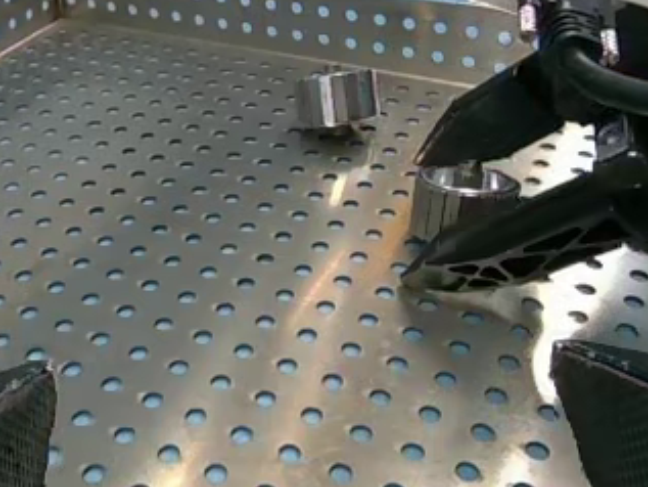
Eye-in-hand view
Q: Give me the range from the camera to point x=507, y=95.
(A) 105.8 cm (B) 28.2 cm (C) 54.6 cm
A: B
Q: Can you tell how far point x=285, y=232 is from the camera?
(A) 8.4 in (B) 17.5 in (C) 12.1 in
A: C
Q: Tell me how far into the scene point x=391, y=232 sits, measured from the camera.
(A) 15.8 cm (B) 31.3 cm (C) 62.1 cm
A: B
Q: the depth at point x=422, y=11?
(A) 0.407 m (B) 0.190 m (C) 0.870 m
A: A
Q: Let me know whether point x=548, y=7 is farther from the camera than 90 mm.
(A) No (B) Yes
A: B
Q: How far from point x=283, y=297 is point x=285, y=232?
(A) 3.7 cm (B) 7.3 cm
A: A
